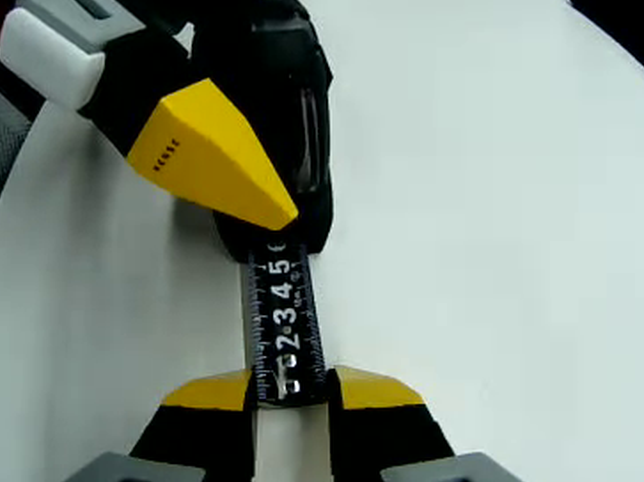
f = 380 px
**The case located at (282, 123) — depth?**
110 mm

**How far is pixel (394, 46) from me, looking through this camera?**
238 mm

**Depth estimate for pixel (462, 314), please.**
143 mm

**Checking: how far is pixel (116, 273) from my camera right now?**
146 mm

